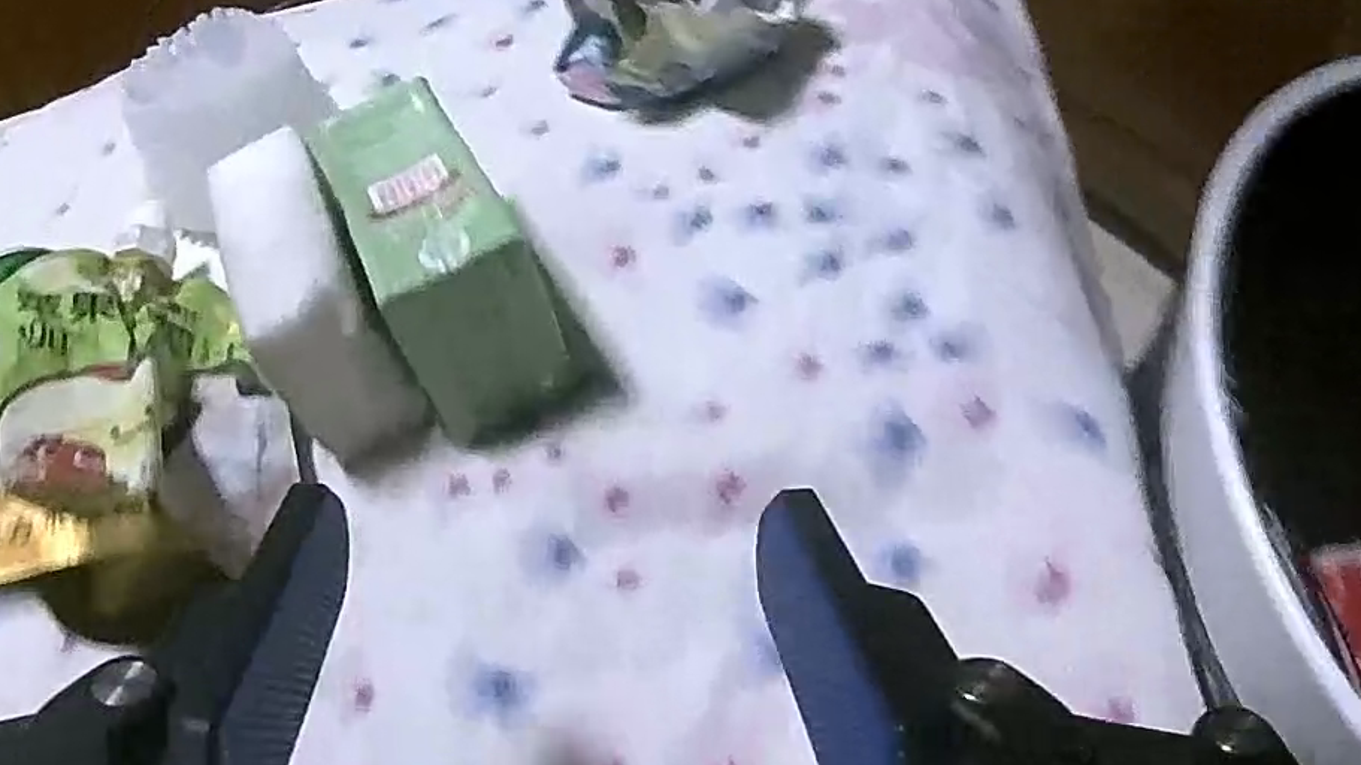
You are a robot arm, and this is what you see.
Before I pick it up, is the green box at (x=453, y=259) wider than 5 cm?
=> no
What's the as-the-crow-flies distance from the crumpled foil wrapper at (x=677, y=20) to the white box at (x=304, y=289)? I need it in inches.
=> 5.0 in
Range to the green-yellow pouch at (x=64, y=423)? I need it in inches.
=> 7.4 in
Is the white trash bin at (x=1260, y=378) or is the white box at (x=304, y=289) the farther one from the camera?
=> the white box
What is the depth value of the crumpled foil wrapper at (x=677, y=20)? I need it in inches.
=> 9.6 in
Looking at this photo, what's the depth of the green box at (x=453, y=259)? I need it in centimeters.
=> 18.3 cm
